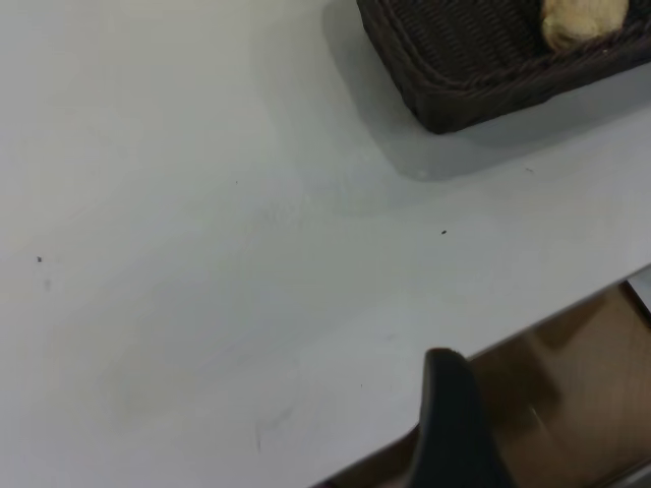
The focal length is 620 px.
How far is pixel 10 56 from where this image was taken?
52.9cm

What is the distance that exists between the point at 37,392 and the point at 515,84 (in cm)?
37.1

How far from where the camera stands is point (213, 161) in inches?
19.17

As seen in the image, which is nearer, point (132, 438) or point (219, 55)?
point (132, 438)

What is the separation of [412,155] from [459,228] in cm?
7.1

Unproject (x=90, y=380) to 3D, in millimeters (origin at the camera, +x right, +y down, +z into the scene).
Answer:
(-163, 87, 422)

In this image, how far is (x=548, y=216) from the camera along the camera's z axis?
464 millimetres

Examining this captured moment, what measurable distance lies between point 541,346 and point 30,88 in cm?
99.6

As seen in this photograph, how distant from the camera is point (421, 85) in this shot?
1.307ft

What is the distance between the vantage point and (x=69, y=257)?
1.500 ft

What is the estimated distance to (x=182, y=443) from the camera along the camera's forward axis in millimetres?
405

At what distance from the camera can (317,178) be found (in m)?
0.479

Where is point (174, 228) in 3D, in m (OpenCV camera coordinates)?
(-0.118, -0.018, 0.465)

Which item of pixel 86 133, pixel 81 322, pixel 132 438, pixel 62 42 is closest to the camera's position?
pixel 132 438

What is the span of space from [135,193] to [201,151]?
6.0 centimetres

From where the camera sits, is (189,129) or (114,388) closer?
(114,388)

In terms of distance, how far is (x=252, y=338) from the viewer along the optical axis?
1.415 feet
